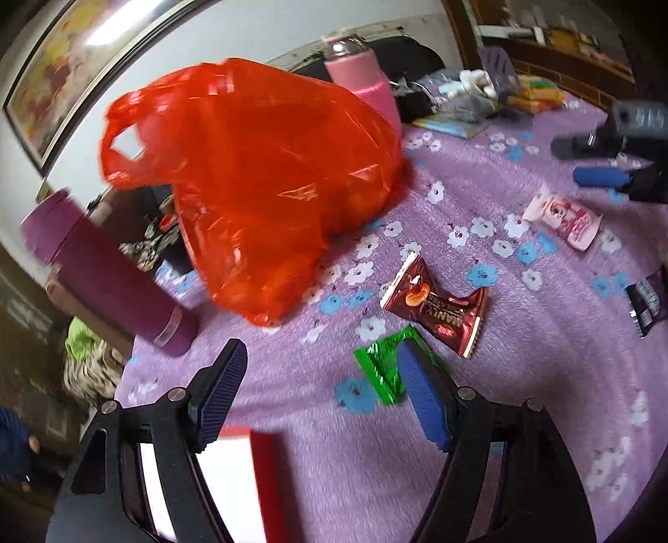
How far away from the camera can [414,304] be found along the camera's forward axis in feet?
0.54

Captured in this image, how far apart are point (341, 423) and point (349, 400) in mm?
17

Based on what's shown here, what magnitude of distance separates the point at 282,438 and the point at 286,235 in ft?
0.51

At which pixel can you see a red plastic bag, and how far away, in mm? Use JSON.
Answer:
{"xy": [255, 188], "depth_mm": 181}

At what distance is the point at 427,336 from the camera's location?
0.525ft

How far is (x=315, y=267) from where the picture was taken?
0.774ft

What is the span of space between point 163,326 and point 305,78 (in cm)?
28.9

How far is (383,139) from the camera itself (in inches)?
8.91

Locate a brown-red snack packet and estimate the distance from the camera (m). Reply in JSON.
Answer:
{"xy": [438, 307], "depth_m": 0.153}

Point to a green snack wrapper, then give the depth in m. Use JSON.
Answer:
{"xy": [381, 367], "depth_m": 0.149}

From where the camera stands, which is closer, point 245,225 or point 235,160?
point 235,160

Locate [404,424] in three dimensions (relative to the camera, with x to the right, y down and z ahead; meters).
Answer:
(0.051, 0.092, 0.131)

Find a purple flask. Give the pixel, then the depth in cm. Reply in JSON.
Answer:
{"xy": [104, 271], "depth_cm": 16.9}

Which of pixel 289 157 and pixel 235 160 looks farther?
pixel 289 157

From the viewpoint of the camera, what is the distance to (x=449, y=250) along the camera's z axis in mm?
191

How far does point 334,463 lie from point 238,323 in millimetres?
158

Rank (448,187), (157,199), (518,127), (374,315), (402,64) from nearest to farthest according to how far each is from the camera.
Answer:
(374,315)
(448,187)
(518,127)
(402,64)
(157,199)

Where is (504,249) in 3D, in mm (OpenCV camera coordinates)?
(142, -19, 164)

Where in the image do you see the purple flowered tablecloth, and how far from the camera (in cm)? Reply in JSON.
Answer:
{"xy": [522, 376], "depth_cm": 11.3}

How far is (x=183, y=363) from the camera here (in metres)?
0.23

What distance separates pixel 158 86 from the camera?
0.382 ft

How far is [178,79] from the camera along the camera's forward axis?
119 millimetres

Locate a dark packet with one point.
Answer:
(647, 300)
